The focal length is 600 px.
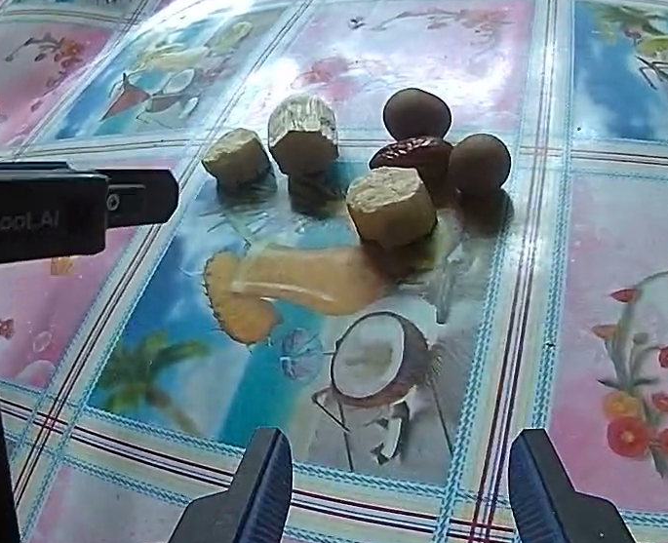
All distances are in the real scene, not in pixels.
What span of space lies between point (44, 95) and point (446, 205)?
31.9 cm

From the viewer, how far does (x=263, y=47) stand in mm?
323

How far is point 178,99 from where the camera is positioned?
310 millimetres

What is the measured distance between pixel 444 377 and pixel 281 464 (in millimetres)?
76

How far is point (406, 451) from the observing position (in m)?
0.159

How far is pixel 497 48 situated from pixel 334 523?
0.227m

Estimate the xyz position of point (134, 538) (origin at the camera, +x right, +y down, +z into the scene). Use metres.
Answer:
(-0.062, 0.079, 0.161)

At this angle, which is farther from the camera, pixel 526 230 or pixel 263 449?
pixel 526 230

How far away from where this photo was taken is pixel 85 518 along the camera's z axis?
0.169 metres

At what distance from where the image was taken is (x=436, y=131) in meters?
0.223

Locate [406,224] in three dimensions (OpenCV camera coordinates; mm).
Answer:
(24, -16, 199)

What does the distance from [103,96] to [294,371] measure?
248mm

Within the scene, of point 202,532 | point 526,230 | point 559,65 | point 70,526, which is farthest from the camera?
point 559,65

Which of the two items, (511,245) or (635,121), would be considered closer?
(511,245)

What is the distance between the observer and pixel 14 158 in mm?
332

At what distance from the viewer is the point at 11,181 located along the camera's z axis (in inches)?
4.65

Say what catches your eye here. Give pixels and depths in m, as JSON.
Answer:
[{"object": "red date", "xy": [412, 154], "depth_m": 0.215}]

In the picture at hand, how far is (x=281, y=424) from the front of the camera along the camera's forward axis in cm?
17.4
